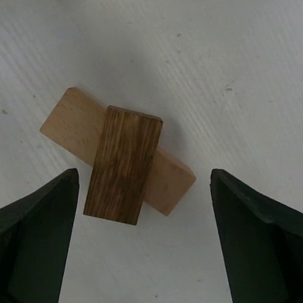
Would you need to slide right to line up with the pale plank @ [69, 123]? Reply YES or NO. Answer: NO
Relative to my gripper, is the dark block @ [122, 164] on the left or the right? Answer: left
